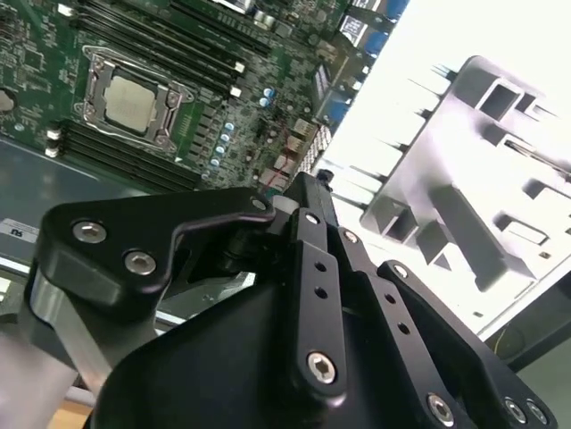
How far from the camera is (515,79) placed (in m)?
0.321

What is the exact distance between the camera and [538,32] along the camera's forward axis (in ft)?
1.005

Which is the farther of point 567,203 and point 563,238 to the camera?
point 563,238

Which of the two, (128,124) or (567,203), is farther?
(567,203)

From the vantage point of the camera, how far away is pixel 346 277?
110 millimetres

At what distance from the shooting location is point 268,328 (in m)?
0.078

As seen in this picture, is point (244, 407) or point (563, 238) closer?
point (244, 407)

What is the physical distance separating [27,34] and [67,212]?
1.080 ft

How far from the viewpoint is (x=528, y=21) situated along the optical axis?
0.991 feet

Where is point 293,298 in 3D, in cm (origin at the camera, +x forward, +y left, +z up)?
(8.0, -0.2, -2.0)

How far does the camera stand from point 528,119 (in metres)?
0.338

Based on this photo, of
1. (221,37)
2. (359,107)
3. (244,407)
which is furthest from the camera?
(221,37)

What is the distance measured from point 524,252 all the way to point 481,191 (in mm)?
111

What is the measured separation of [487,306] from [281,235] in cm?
47.8

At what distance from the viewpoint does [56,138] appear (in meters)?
0.337

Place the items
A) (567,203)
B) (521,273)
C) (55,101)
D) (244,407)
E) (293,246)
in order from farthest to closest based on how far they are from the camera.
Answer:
(567,203)
(55,101)
(521,273)
(293,246)
(244,407)

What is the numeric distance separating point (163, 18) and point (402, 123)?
240mm

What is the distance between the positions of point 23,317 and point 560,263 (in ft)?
1.790

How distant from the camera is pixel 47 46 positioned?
1.016 ft

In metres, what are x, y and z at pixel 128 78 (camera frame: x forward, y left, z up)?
(0.318, 0.141, 0.121)

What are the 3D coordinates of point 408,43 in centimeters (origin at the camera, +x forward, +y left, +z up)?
(16.2, -5.7, 7.8)

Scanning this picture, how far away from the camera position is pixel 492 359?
0.307ft

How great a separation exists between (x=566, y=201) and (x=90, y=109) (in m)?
0.495
